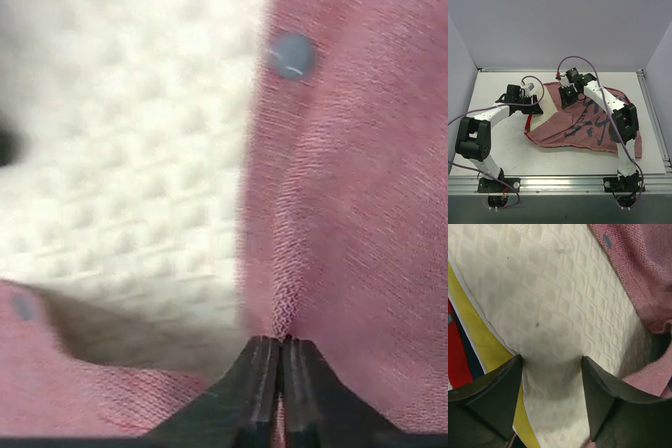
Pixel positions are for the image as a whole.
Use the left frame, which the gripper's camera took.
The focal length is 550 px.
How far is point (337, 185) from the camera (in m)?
0.15
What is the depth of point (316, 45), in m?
0.14
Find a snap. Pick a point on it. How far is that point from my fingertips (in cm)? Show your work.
Where the fingertips would meet: pixel (274, 347), depth: about 14.9 cm
Snap: pixel (288, 53), depth: about 14.0 cm
Forward = object depth - fingertip depth = 14.0 - 14.9 = -0.9 cm
Right of the fingertips: about 0.4 cm
Down from the fingertips: about -7.6 cm
Total distance = sqrt(forward^2 + right^2 + down^2) = sqrt((-0.9)^2 + 0.4^2 + (-7.6)^2) = 7.7 cm
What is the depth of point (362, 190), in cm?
15.1
